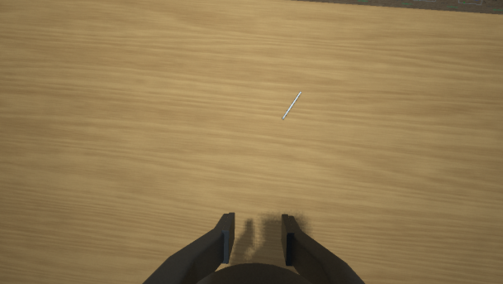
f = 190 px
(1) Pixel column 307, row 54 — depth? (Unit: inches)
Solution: 12.0 in.
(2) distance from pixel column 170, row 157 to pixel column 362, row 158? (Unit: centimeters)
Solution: 31.8 cm.
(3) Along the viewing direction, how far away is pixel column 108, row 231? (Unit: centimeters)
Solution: 35.4 cm.
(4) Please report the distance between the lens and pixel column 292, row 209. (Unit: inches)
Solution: 12.7 in.
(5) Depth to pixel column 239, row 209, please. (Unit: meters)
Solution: 0.331 m.
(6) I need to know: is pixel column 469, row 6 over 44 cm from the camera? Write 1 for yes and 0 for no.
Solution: 1
